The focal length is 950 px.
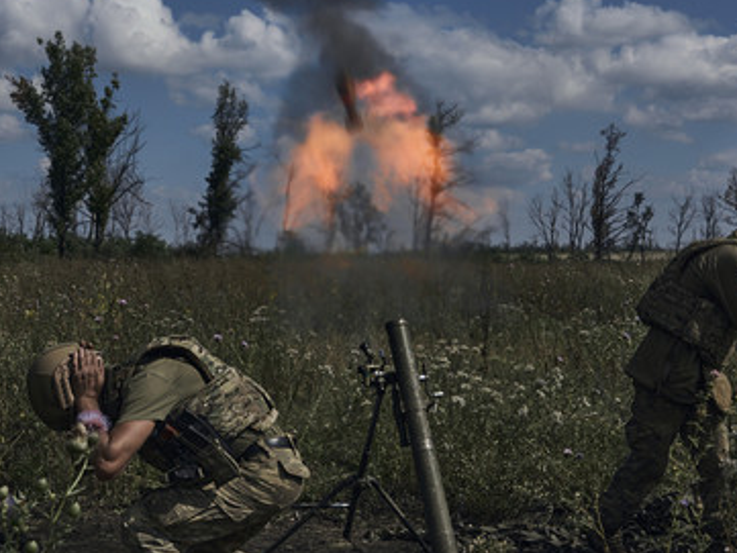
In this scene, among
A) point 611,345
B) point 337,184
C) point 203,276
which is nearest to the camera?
point 337,184

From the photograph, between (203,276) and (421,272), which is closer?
(421,272)

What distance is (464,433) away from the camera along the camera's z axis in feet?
20.3

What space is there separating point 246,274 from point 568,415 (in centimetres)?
641

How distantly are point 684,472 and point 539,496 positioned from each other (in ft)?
5.98

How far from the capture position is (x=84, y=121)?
32979mm

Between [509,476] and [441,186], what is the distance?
2.21 metres

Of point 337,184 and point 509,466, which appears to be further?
point 337,184

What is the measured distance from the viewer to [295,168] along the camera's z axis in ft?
22.8

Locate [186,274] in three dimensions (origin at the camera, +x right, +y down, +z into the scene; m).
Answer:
(-2.35, -0.02, 12.35)

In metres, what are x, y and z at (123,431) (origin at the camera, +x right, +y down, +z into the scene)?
(-0.90, 0.57, 3.50)

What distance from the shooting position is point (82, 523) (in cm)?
565

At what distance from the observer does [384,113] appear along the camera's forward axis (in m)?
6.97

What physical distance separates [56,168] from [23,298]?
2387 centimetres

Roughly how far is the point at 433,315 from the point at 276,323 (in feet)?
8.30

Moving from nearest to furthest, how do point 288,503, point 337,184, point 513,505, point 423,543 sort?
point 288,503
point 423,543
point 513,505
point 337,184

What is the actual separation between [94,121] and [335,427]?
2786 cm

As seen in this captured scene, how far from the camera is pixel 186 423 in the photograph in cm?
376

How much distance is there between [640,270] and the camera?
15616 mm

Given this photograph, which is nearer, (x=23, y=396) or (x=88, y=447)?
(x=88, y=447)

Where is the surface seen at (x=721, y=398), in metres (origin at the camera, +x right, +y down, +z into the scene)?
(1.86, 0.65, 4.95)

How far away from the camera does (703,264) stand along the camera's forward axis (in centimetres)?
505

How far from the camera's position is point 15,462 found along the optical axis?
20.7ft
